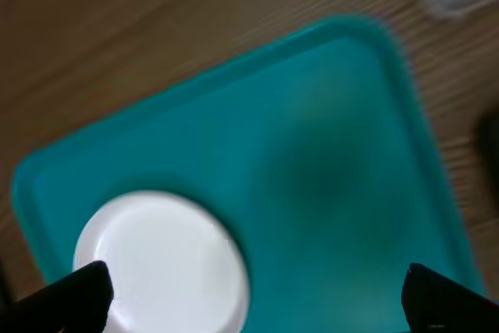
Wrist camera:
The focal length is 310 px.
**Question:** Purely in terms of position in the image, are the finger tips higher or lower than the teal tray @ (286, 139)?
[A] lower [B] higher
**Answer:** A

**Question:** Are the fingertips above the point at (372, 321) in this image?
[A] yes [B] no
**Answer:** A

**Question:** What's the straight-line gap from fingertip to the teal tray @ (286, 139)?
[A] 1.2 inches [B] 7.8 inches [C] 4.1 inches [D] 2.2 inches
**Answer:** B

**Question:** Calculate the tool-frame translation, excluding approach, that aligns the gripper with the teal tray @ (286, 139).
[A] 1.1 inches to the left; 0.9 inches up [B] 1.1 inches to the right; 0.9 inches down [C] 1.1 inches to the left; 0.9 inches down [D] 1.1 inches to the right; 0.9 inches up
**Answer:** B

